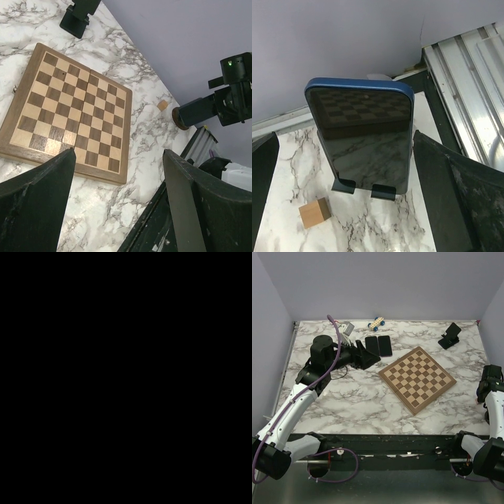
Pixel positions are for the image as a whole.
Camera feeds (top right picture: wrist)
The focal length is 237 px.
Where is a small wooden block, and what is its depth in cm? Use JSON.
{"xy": [314, 213], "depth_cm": 26.4}
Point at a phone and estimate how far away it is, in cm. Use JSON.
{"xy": [365, 114], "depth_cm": 15.4}
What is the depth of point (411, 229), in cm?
26.0
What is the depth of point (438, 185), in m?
0.107
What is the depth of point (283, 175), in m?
0.309
